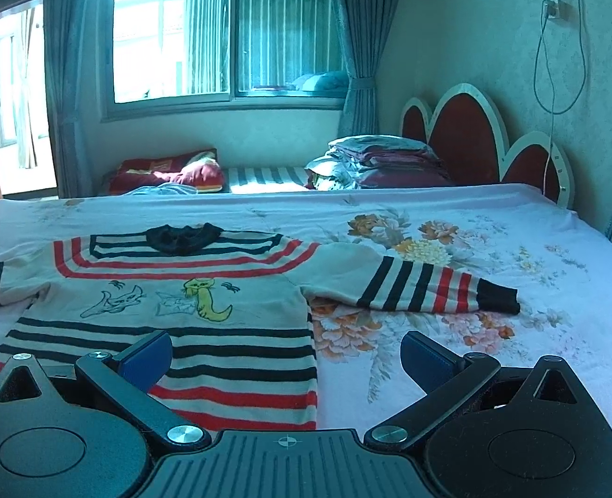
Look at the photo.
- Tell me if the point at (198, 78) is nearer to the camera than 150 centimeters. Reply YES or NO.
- NO
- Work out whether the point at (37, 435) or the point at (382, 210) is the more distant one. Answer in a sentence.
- Of the point at (37, 435) and the point at (382, 210), the camera is farther from the point at (382, 210).
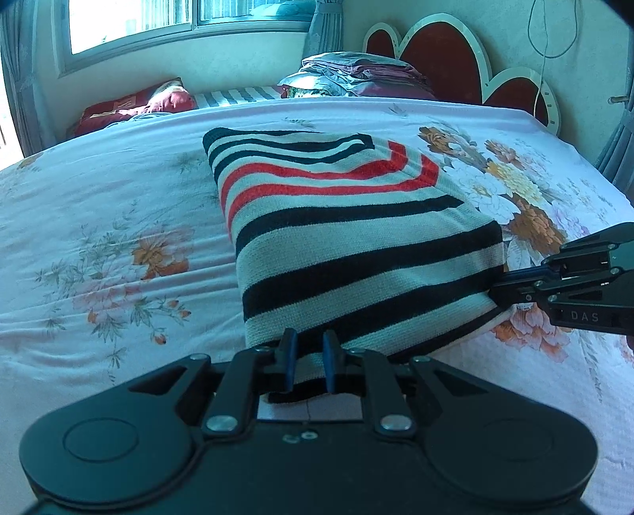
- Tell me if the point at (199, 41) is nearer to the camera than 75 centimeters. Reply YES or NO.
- NO
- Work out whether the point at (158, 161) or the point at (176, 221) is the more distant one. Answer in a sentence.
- Of the point at (158, 161) and the point at (176, 221), the camera is farther from the point at (158, 161).
